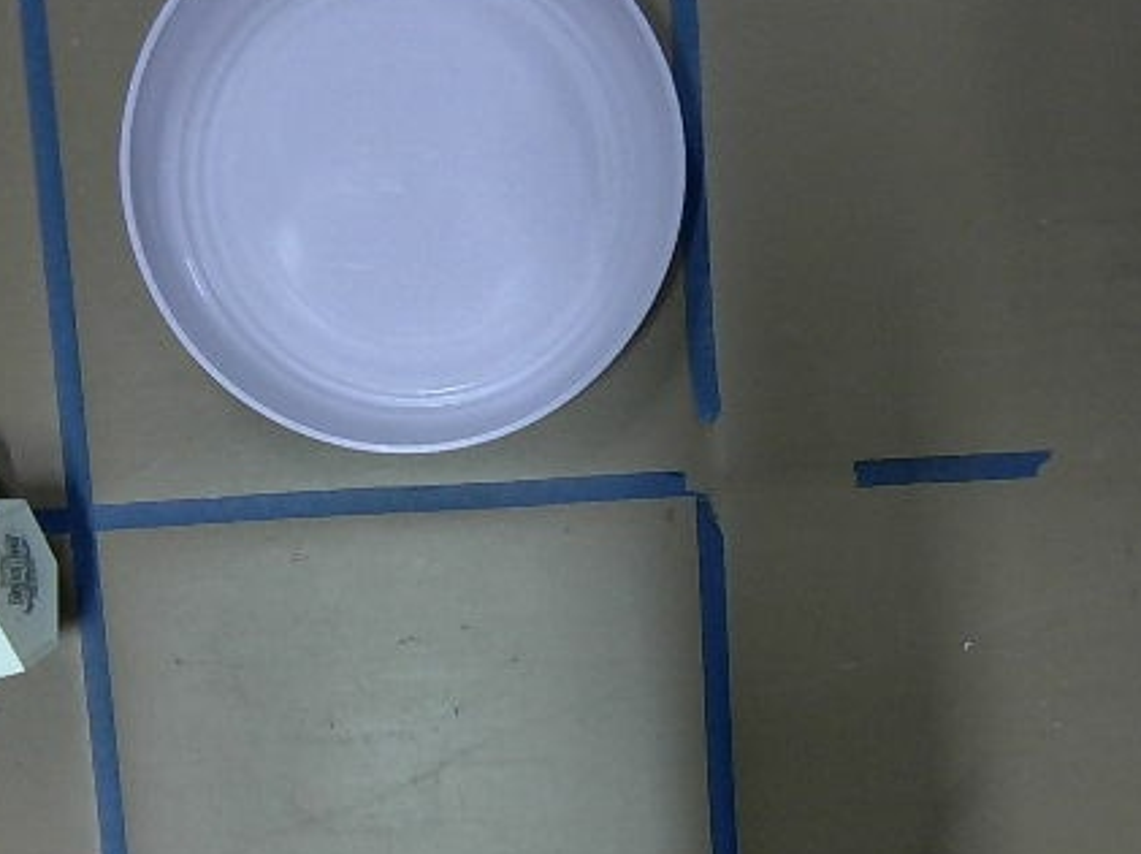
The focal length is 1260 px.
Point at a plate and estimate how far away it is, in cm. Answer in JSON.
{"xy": [405, 142], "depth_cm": 45.3}
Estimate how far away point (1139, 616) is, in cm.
47.2
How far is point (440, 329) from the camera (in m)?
0.46
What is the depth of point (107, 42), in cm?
45.4
